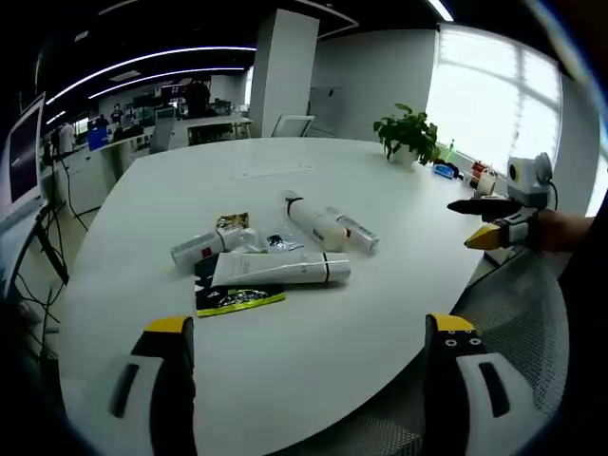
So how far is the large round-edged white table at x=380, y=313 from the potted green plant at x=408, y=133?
92.6 centimeters
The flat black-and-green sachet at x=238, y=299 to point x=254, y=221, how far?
18.1 centimeters
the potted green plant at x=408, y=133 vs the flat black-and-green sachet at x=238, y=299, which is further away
The potted green plant
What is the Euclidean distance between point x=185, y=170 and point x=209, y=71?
586.5 centimeters
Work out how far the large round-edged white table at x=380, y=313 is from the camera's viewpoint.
24.1 centimeters
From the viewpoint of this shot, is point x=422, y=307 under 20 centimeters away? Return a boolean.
False
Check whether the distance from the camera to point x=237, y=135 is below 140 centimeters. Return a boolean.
False
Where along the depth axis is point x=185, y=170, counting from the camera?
58.5 centimeters
